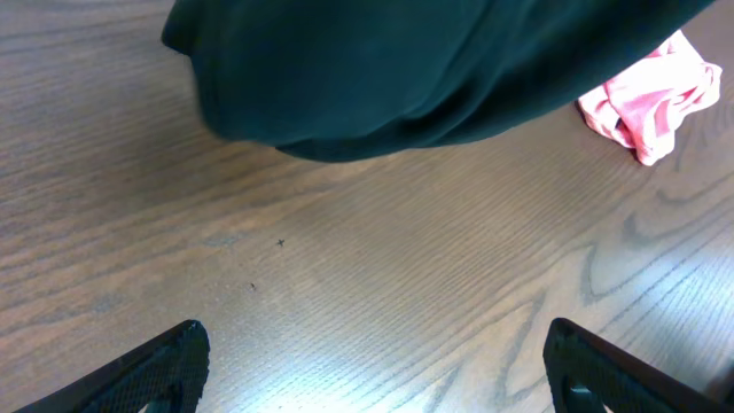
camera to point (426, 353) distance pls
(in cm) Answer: about 30.5 cm
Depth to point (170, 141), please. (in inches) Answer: about 11.2 in
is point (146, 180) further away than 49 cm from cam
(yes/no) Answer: no
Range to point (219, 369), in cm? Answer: about 25.8 cm
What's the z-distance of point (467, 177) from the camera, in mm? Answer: about 359 mm
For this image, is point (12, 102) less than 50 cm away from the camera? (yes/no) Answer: yes
